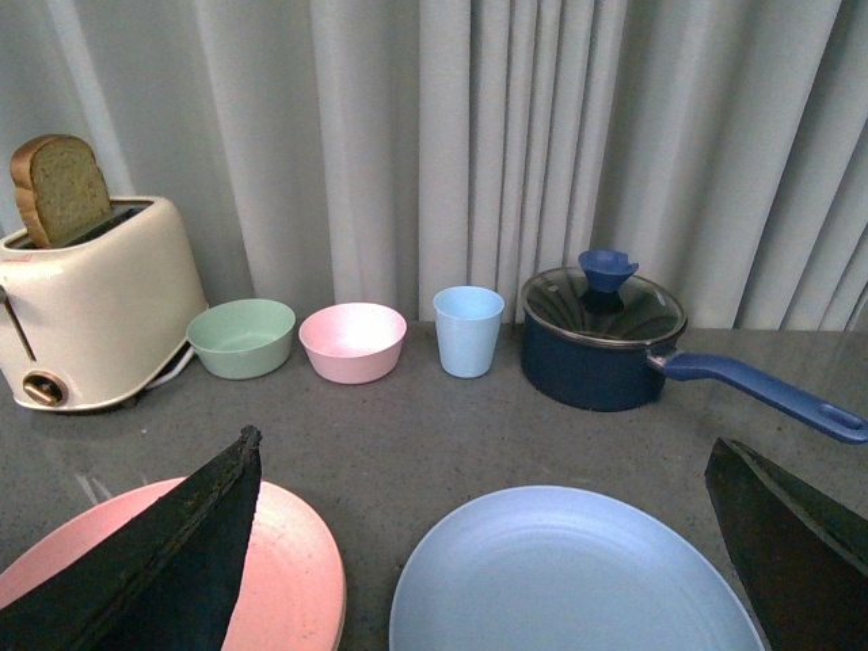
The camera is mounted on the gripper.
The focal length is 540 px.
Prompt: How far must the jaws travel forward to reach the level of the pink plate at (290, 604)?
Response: ~137 mm

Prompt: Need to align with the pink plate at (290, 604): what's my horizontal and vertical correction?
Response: 102 mm to the left, 258 mm down

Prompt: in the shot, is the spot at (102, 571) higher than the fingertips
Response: no

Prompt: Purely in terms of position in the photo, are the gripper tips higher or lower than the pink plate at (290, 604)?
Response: higher

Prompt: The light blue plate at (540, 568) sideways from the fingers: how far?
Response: 67 mm to the right

